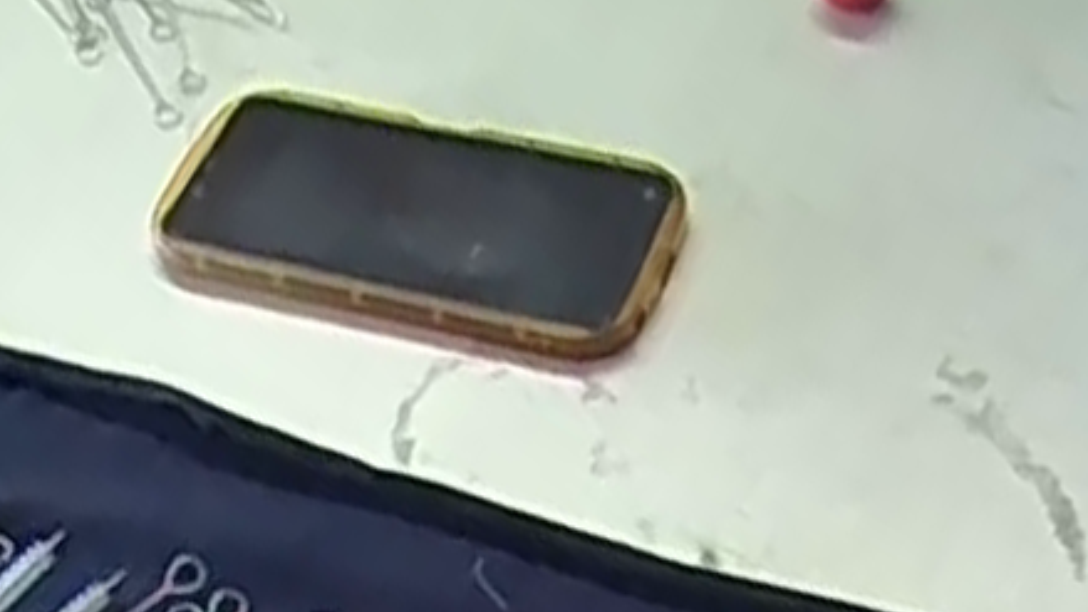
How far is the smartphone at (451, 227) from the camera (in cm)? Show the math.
Opposite edges: (171, 176), (673, 271)
True size parallel to the image plane: about 17.2 cm
Apparent size = sqrt((673 - 171)^2 + (271 - 176)^2) = 511 px
Focal length: about 1890 px
Distance from the camera = focal length * true size / apparent size = 1890 * 17.2 / 511 = 63.6 cm
